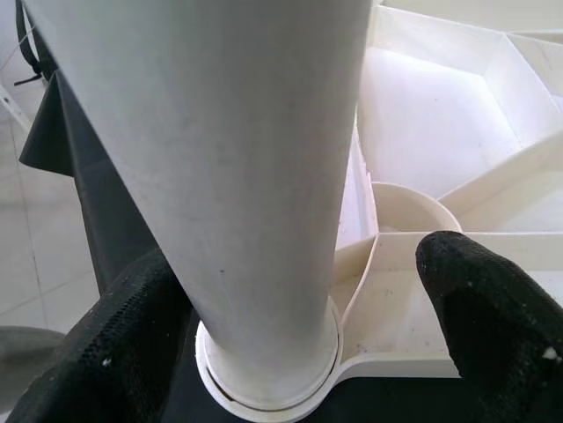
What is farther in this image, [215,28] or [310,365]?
[310,365]

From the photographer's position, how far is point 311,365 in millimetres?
106

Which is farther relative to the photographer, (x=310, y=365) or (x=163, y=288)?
(x=310, y=365)

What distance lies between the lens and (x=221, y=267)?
7.0 centimetres

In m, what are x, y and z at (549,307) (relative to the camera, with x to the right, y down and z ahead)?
(0.048, 0.018, 0.064)

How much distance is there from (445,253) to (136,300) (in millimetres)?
70

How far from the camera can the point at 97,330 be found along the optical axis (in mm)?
63

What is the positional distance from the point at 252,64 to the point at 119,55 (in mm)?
23

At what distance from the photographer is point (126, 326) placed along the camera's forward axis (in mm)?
65

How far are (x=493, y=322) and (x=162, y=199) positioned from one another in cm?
6.6

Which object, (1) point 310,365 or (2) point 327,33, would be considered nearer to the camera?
(2) point 327,33

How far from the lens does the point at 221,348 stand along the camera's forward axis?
0.094 meters

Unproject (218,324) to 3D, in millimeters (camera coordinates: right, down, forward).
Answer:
(-14, 26, 79)

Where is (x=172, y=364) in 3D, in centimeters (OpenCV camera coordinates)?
(-2.3, 3.3, 7.5)

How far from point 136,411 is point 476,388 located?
6.9 cm

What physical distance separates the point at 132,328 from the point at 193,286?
0.013m

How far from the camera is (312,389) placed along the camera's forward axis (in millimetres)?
109

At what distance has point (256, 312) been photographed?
0.254 feet

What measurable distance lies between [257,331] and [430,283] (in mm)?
45

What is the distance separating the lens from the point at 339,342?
4.62 inches

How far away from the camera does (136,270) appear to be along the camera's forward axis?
0.073 metres
